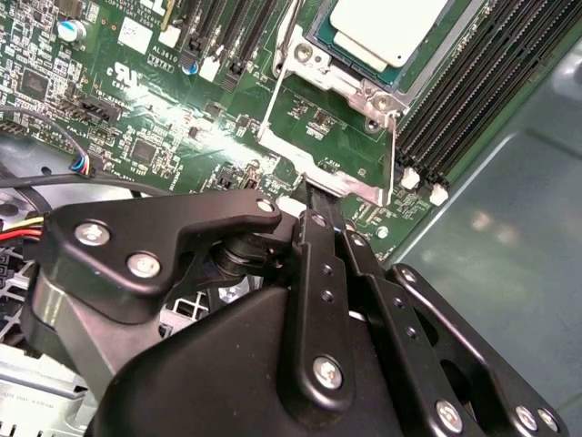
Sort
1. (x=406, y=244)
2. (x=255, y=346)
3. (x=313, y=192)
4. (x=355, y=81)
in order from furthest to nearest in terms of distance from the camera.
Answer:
1. (x=406, y=244)
2. (x=355, y=81)
3. (x=313, y=192)
4. (x=255, y=346)

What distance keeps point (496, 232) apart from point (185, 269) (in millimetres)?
148

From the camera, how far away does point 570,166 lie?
0.152 metres

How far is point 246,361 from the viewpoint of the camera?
66mm

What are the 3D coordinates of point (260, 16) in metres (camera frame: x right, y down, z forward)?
(-0.013, -0.091, 0.163)

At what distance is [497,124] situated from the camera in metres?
0.193

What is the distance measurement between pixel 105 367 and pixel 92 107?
153 mm

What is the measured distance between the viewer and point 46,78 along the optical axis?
17.4 cm

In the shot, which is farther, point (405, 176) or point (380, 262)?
point (380, 262)

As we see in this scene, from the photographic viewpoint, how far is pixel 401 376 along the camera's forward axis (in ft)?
0.240

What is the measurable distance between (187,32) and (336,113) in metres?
0.081

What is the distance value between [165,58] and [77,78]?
4.5 cm

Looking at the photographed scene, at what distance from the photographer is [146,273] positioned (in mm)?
68

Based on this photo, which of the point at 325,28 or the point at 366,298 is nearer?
the point at 366,298

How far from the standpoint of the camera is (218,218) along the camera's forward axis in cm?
9.7

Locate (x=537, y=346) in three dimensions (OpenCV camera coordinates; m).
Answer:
(0.092, 0.048, 0.133)

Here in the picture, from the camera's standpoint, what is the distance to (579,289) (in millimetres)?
128

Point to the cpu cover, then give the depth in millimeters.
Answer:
[359, 86], 176 millimeters

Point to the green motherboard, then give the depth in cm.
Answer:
[165,119], 18.7 cm
